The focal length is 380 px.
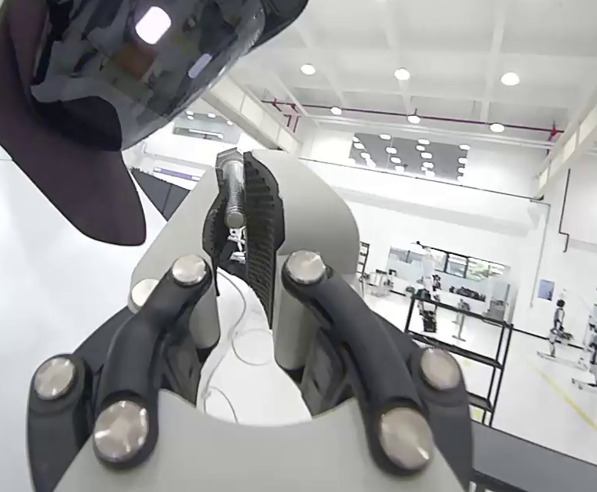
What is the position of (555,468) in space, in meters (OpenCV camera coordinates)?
(0.605, 0.527, 0.992)

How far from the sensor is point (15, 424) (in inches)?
6.84

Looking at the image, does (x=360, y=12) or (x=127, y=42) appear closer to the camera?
(x=127, y=42)

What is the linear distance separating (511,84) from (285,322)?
20.790 feet

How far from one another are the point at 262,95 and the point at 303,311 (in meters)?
7.328

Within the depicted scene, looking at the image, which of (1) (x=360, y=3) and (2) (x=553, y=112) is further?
(2) (x=553, y=112)

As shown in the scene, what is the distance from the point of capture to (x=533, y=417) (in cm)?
426.4

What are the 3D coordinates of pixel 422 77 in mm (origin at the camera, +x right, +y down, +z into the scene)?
(1854, -2538, 5556)

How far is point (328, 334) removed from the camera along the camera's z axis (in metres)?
0.084

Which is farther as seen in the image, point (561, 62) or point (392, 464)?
point (561, 62)

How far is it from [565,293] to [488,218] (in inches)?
61.97

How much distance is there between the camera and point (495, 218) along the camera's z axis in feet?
21.678

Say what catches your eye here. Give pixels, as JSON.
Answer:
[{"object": "slim metal pin", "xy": [234, 197]}]

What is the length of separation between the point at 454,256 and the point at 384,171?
186.3 cm

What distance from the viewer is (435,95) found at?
5925mm

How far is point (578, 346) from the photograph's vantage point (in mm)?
5893

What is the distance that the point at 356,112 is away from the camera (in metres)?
6.815

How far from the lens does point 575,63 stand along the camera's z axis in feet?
14.713
